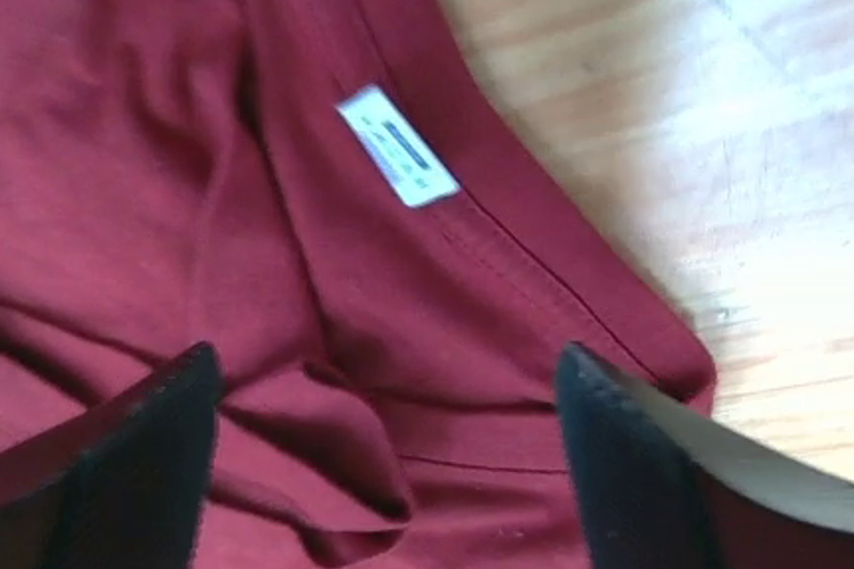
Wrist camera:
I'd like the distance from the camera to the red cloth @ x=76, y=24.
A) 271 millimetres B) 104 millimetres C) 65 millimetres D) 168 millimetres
D) 168 millimetres
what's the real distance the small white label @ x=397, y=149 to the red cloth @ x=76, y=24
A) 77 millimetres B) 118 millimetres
A) 77 millimetres
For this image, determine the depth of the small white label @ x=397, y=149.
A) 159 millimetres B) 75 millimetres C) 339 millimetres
A) 159 millimetres
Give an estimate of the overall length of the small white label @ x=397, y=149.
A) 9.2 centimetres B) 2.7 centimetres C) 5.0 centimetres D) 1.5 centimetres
B) 2.7 centimetres
